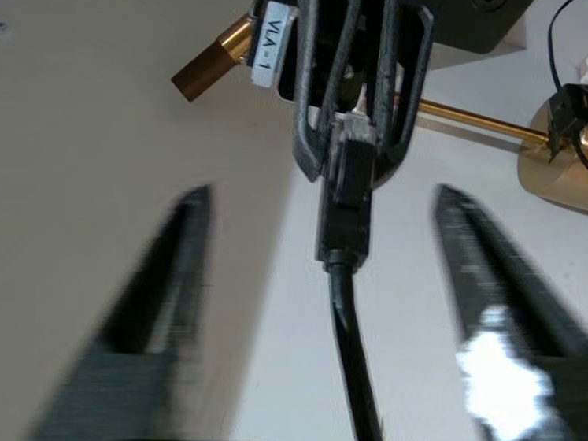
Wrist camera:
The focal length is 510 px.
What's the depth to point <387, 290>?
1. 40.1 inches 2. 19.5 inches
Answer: 2
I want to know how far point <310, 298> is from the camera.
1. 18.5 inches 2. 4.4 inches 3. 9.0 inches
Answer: 1
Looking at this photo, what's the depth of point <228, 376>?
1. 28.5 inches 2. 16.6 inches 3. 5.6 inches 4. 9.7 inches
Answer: 2
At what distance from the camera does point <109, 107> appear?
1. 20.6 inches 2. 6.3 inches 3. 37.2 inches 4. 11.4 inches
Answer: 1
